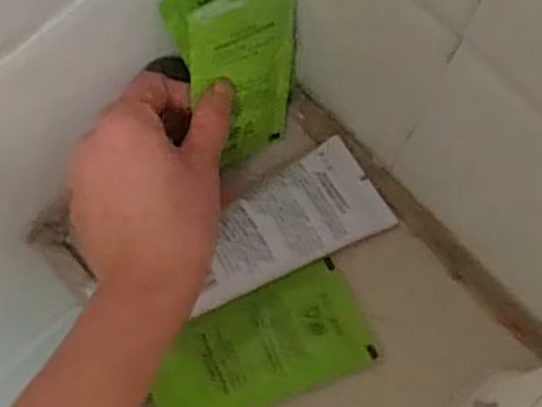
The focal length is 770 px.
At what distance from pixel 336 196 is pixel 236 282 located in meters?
0.076

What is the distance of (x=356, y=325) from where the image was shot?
410 mm

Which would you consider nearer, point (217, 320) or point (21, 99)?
point (21, 99)

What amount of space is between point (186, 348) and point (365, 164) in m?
0.144

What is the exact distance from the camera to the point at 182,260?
0.321m

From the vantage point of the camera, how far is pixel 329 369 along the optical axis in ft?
1.325

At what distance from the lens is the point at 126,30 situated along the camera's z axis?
0.349 m

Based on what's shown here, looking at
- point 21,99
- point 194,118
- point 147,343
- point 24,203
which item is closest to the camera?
point 147,343

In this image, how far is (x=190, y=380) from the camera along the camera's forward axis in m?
0.392

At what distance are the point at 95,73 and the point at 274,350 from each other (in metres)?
0.168

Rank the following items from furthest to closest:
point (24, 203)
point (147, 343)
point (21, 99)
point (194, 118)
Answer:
point (24, 203) > point (194, 118) > point (21, 99) > point (147, 343)

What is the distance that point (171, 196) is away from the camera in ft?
1.070

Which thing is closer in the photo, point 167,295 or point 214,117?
point 167,295

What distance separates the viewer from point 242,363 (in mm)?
398

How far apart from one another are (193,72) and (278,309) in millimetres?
133

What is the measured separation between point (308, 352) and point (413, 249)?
81 millimetres

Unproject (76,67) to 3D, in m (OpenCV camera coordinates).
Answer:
(-0.087, -0.061, 0.341)

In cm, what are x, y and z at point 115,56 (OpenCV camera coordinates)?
(-7.2, -6.8, 35.6)

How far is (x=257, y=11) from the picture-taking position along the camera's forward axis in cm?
36.9

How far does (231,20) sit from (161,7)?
0.033 metres

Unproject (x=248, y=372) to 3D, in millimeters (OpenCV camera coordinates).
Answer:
(-12, 88, 397)

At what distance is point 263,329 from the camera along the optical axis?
407 mm
